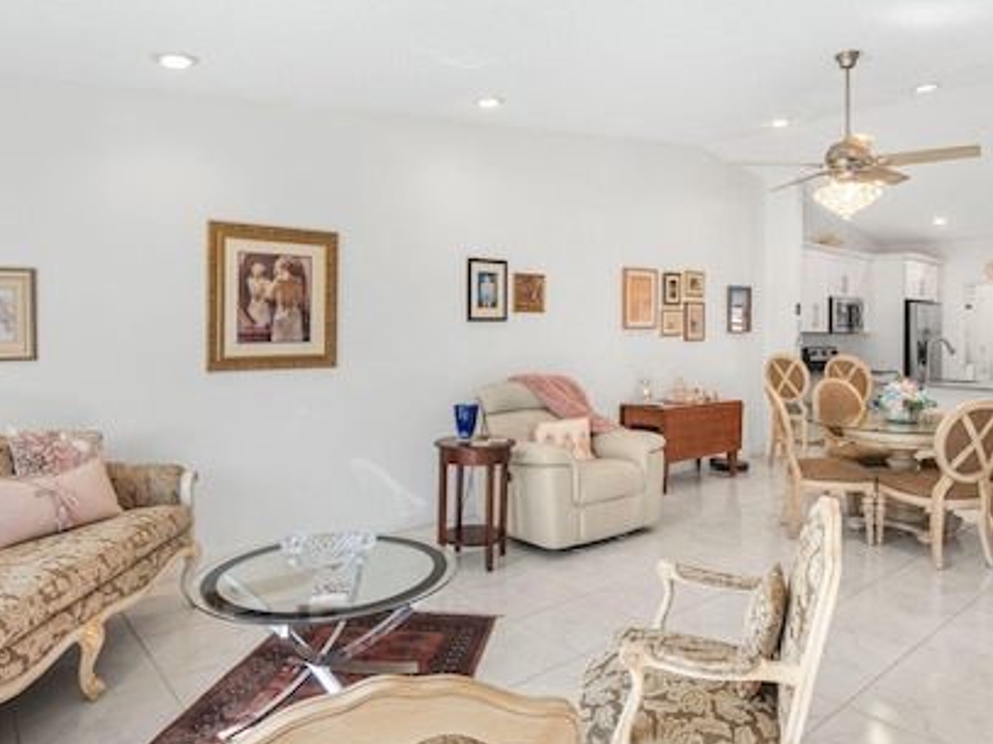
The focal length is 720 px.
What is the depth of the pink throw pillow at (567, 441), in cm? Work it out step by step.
Endpoints: (533, 437), (591, 437)
Physical span ≈ 38.3 cm
Span in the image = 591 − 533 = 58 px
Depth = focal length × physical span / span in the image = 720 × 38.3 / 58 = 475.4 cm
